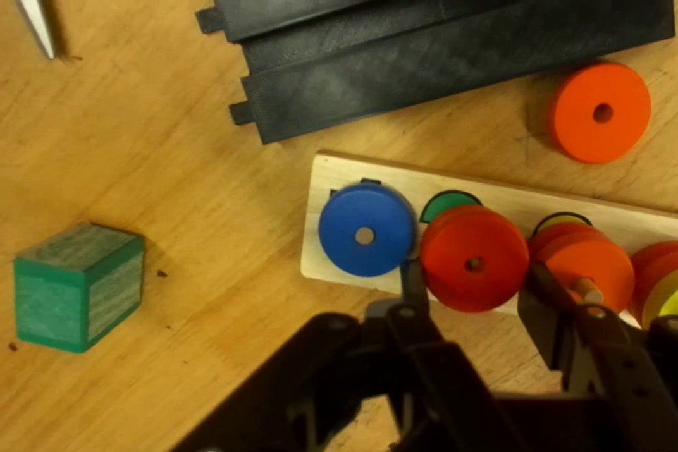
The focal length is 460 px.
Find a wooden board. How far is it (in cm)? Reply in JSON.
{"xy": [329, 166], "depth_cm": 18.6}
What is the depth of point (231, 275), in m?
0.212
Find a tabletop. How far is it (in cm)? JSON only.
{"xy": [205, 170], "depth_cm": 19.6}
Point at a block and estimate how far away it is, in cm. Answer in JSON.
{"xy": [78, 288], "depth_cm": 17.1}
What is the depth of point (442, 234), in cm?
15.4
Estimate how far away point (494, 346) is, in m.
0.219
